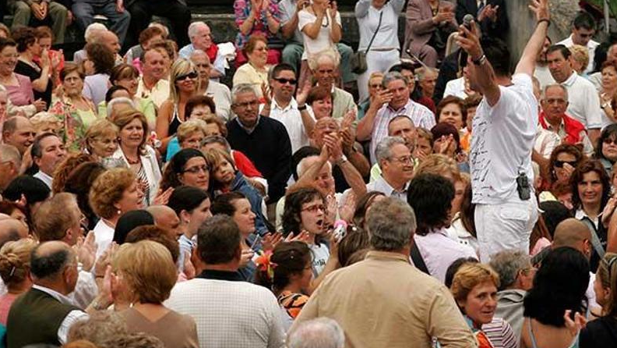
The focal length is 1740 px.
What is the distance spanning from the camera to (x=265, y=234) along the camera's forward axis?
42.3ft

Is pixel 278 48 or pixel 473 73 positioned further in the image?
pixel 278 48

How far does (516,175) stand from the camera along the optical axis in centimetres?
1171

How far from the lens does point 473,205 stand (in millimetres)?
12345

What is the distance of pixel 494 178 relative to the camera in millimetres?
11705

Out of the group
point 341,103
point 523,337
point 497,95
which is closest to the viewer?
point 523,337

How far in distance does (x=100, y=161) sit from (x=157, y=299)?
4.79m

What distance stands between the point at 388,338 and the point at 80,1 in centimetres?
1216

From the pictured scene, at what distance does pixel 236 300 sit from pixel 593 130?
31.3 feet

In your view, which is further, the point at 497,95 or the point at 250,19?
the point at 250,19

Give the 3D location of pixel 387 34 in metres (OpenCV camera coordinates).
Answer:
(0.91, -1.61, 20.12)

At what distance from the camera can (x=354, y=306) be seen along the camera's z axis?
28.5 feet

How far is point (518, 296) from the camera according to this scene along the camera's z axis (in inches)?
392

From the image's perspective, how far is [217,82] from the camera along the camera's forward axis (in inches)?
703

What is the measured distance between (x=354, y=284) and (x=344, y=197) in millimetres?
5225

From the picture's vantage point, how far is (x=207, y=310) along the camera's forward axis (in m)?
8.86

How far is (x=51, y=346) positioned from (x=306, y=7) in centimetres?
1274

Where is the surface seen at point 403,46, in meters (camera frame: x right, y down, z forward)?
(1.15, -1.53, 20.96)

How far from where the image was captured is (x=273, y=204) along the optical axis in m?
15.1

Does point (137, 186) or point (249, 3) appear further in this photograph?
point (249, 3)

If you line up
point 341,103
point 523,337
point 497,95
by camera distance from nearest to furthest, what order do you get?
1. point 523,337
2. point 497,95
3. point 341,103

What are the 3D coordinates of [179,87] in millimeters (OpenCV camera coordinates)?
(-1184, -798, 15975)

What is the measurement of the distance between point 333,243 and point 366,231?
967 mm
